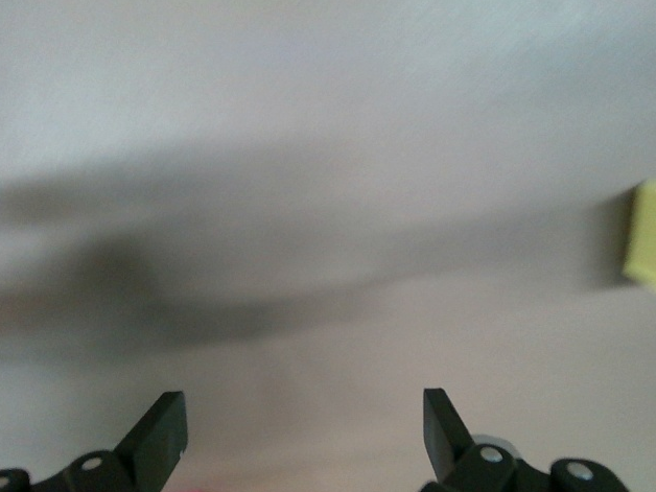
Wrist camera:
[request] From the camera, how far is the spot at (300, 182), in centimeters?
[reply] ~25.5 cm
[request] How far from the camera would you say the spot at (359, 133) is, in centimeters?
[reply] ~24.3 cm
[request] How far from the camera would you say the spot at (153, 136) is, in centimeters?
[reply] ~24.9 cm
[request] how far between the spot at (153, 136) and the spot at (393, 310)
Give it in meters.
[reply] ~0.194 m
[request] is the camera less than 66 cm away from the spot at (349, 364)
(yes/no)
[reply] yes
